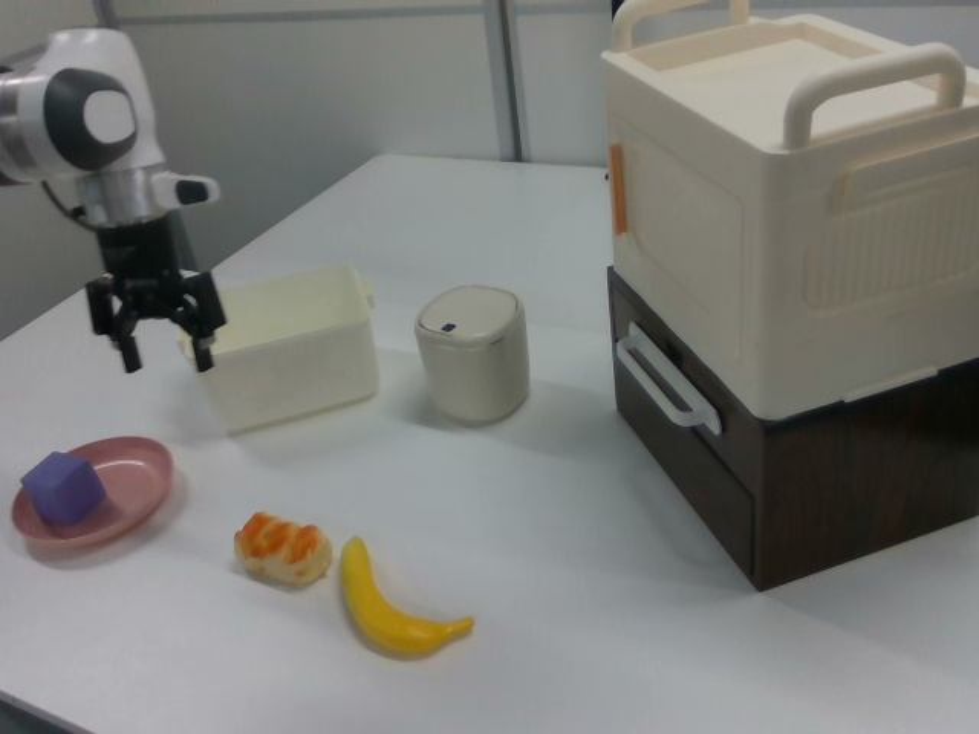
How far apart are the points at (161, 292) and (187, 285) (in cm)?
3.5
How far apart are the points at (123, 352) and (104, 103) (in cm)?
28.7
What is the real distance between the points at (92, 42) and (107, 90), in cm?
6.4
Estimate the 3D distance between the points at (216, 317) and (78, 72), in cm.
26.9
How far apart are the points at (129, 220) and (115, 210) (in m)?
0.021
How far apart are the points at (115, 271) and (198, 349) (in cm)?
11.3
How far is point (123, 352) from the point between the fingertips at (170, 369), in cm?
5.4
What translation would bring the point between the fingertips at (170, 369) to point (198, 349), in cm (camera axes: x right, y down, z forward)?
4.0, -2.1, -3.3
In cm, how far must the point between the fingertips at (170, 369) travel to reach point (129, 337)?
5.8
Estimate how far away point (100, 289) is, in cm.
99.1
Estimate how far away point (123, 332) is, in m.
0.999
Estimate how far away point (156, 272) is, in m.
0.955
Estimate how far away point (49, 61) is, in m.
0.828
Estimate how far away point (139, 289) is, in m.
0.970
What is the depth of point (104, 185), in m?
0.899
